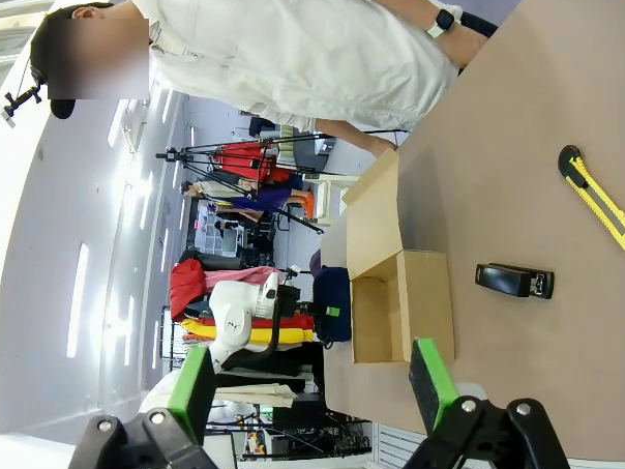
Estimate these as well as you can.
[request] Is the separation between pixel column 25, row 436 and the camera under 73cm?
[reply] No
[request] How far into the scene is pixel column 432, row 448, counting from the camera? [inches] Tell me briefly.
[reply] The estimated depth of pixel column 432, row 448 from the camera is 3.1in.
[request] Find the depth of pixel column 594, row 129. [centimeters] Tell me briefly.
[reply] The z-distance from the camera to pixel column 594, row 129 is 32.3cm.
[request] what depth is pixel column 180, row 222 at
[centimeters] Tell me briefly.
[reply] The depth of pixel column 180, row 222 is 549.9cm.
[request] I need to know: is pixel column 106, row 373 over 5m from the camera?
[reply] No
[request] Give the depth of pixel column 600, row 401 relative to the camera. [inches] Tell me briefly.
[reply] Pixel column 600, row 401 lies at roughly 11.1in from the camera.
